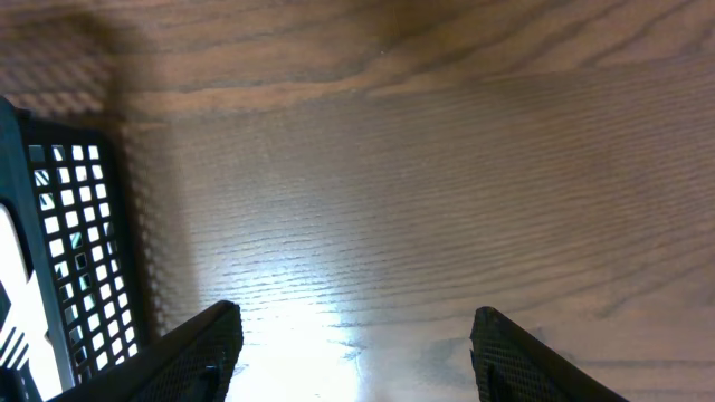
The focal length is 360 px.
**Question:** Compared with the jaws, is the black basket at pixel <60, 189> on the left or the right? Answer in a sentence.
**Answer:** For alignment with the black basket at pixel <60, 189>, the direction of travel is left.

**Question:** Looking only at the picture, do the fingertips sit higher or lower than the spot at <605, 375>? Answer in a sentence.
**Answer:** The fingertips are higher in the picture.

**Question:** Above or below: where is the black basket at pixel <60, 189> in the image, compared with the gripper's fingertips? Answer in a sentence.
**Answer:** The black basket at pixel <60, 189> appears above the gripper's fingertips in the image.

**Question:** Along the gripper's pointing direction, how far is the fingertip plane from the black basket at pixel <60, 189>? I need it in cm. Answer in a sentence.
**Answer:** The gripper's remaining advance to be level with the black basket at pixel <60, 189> is 10.5 centimetres.

